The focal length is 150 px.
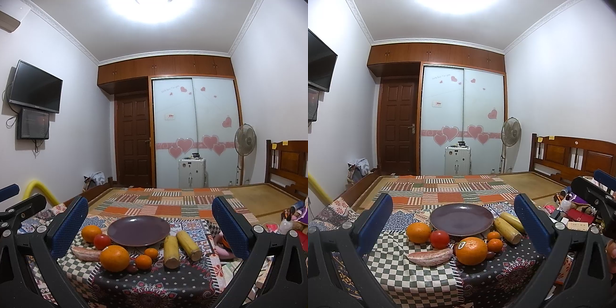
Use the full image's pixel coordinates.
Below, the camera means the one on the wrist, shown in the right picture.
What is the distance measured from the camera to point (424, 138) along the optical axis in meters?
2.28

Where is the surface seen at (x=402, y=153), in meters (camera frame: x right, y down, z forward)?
(-1.188, -0.016, 2.768)

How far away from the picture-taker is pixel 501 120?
8.233 ft

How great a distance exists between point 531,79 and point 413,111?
7.270 feet

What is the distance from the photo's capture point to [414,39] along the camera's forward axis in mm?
1891

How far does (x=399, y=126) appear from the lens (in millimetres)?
2688

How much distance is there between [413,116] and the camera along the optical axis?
2723mm

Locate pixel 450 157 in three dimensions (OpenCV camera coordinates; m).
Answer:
(-0.163, 0.051, 2.030)

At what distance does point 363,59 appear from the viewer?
5.323 feet

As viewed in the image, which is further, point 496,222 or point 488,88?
point 488,88

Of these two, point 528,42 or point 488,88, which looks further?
point 488,88

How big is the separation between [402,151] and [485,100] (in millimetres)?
1884

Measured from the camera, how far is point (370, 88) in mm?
2175

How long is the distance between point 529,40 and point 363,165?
3097 millimetres

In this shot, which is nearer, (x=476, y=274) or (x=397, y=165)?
(x=476, y=274)

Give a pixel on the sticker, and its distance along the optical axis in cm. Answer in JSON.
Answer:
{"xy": [461, 245], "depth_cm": 25.5}

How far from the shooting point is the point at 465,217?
438 mm

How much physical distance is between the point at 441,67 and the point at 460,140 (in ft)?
4.33
